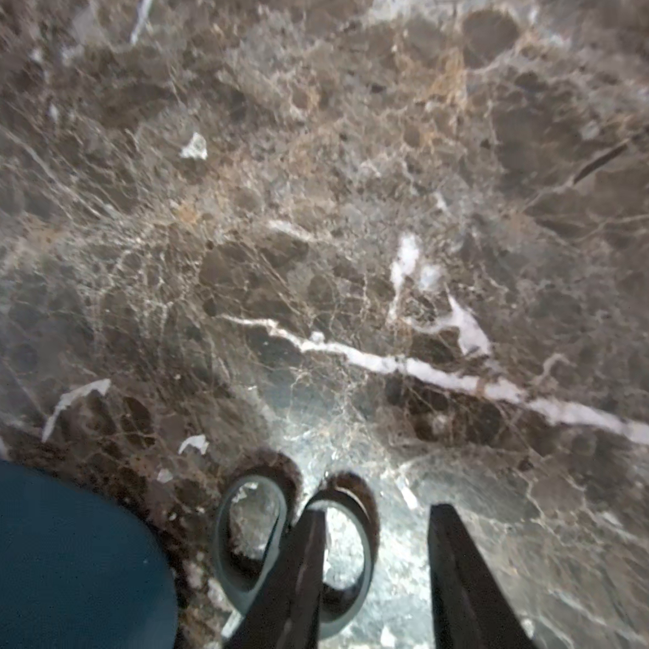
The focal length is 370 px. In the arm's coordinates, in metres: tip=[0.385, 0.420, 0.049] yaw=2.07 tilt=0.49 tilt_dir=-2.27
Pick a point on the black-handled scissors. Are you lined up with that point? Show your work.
Black-handled scissors: pixel (240, 574)
Where the gripper would land: (388, 479)
Gap right in the picture ≈ -0.055 m
Gap up in the picture ≈ -0.037 m
Picture right, in the arm's axes = (cos(yaw), sin(yaw)) = (cos(2.07), sin(2.07)) = (-0.479, 0.878)
Picture up, in the arm's axes = (-sin(yaw), cos(yaw)) = (-0.878, -0.479)
Move = gap right × picture right + gap up × picture up = -0.055 × (-0.479, 0.878) + (-0.037) × (-0.878, -0.479) = (0.059, -0.031) m
New position = tip + move = (0.385, 0.420) + (0.059, -0.031) = (0.444, 0.389) m
Distance to move = √(0.059² + (-0.031)²) = 0.067 m
Lined up (within 0.02 m)? 0.067 ≥ 0.02, so no
